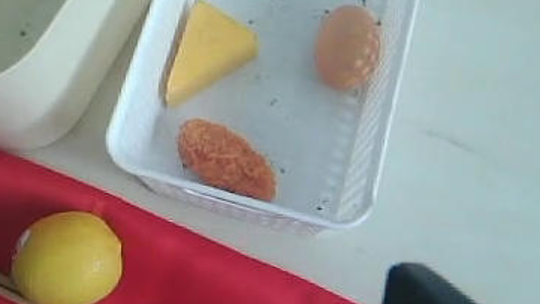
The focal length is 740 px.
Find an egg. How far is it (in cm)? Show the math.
Pixel: (347, 38)
Edge pixels: (347, 6), (347, 90)
Apparent size = 90 - 6 = 84 px
Physical size: about 5.4 cm
Distance = focal length * physical size / apparent size = 740 * 5.4 / 84 = 47.6 cm
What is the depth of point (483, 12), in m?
0.507
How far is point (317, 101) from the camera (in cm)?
48.9
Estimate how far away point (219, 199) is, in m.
0.411
